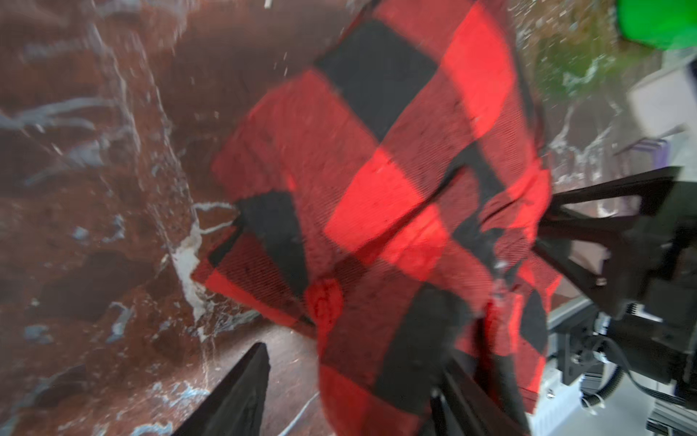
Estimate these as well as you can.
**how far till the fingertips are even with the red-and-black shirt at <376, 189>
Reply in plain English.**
In the pointing direction, the distance still to close between the jaws and the red-and-black shirt at <376, 189> is 0.022 metres.

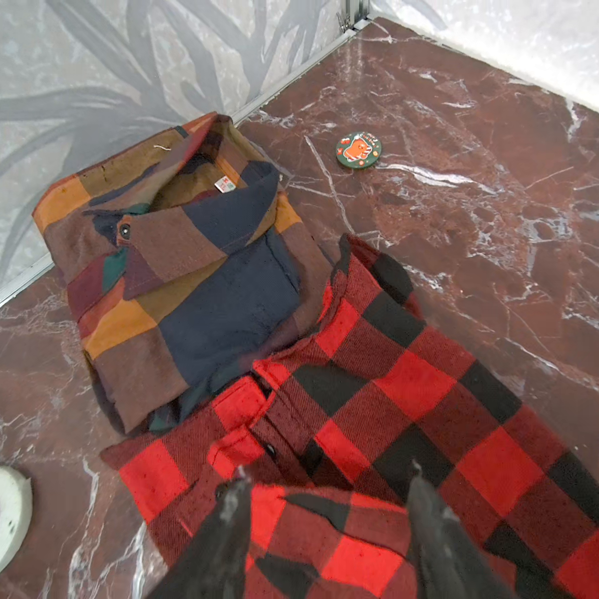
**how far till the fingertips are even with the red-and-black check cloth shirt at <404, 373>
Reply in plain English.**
In the pointing direction, the distance still to close between the jaws and the red-and-black check cloth shirt at <404, 373> is 0.125 metres.

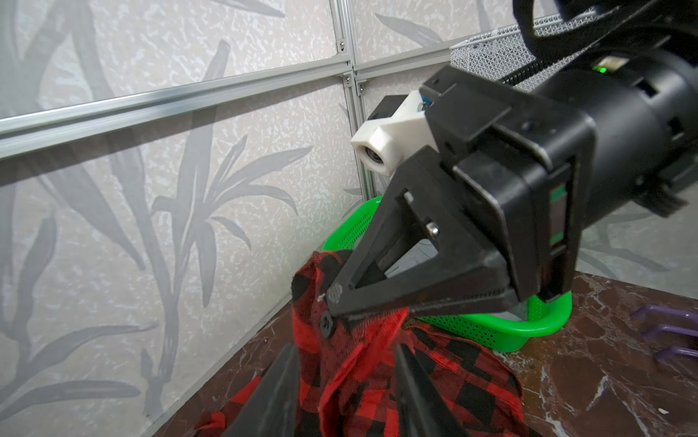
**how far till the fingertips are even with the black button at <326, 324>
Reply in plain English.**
In the pointing direction, the distance still to close between the jaws and the black button at <326, 324> is 0.028 metres.

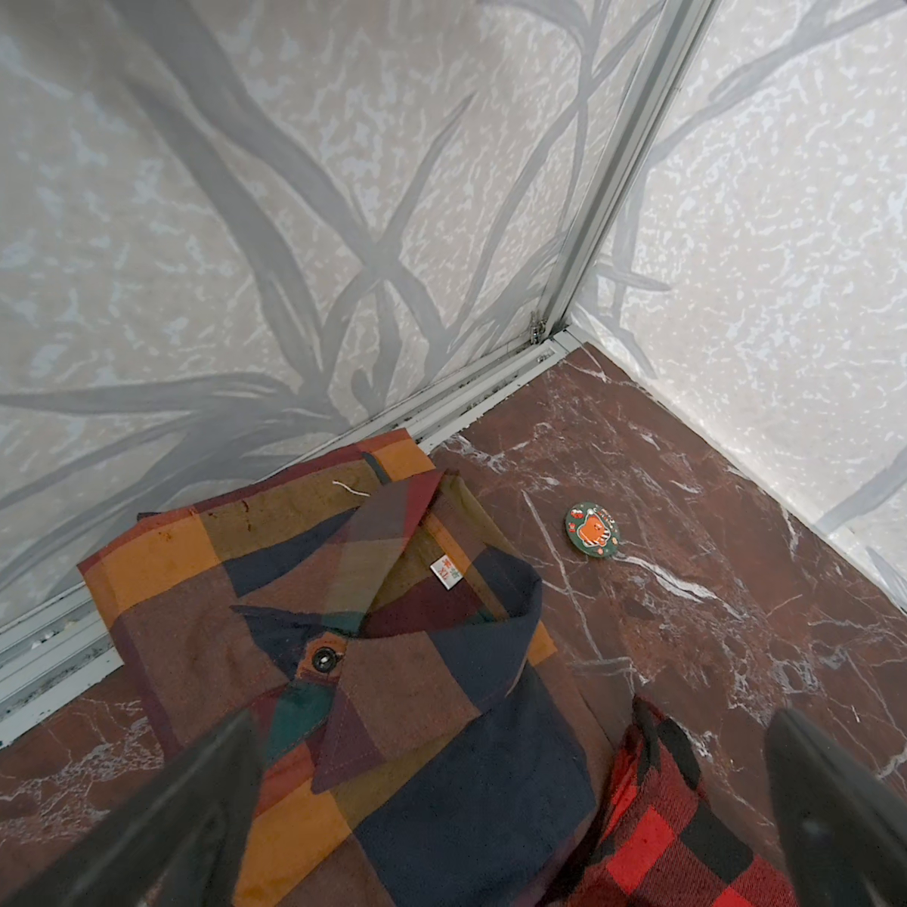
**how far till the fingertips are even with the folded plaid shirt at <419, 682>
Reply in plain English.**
In the pointing direction, the distance still to close between the jaws and the folded plaid shirt at <419, 682> is 0.128 metres.

